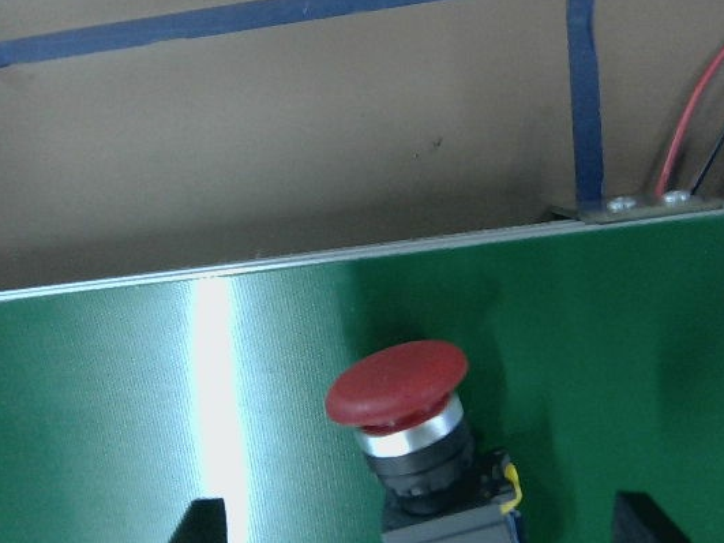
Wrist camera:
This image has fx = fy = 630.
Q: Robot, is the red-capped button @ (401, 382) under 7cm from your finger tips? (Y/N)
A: Y
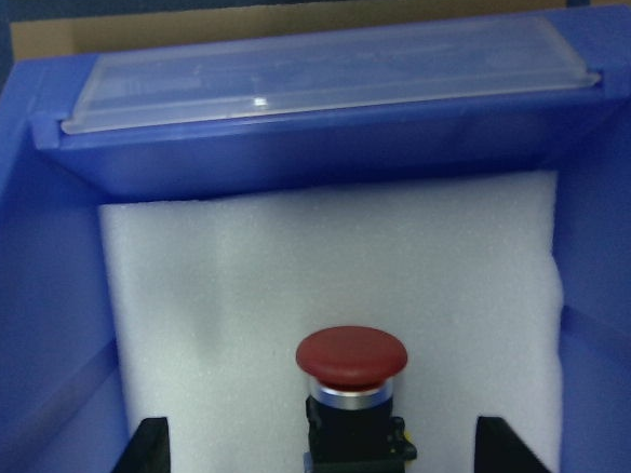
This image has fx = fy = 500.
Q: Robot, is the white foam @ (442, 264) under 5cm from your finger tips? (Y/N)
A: N
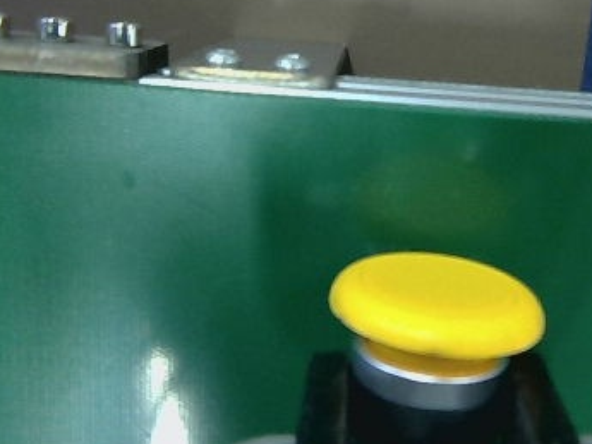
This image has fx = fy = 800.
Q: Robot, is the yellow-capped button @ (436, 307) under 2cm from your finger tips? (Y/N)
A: N
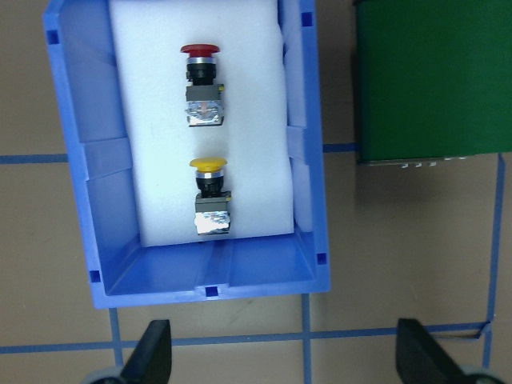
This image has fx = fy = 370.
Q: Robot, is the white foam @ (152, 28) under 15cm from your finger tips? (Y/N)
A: N
